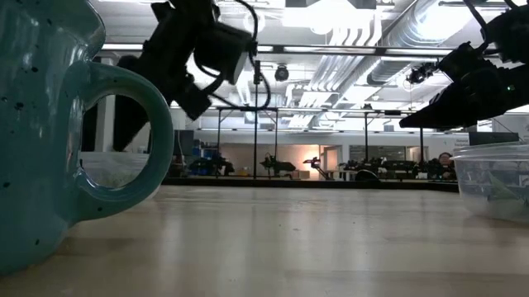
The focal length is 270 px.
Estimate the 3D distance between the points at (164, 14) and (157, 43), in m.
0.049
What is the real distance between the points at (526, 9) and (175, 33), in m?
0.474
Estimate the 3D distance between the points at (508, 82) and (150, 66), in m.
0.462
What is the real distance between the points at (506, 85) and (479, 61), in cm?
4.9
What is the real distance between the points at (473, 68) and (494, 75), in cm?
7.5
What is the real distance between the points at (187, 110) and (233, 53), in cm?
10.9
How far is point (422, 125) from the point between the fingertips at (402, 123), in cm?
2.9
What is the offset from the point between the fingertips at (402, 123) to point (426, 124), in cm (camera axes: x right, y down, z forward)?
2.4, 0.3, -2.4
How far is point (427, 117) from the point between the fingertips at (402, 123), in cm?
3.6
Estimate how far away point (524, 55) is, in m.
0.375
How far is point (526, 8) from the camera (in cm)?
36.3
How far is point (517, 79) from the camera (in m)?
0.365
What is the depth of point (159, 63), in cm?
35.3
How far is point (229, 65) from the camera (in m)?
0.370
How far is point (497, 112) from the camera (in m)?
0.318
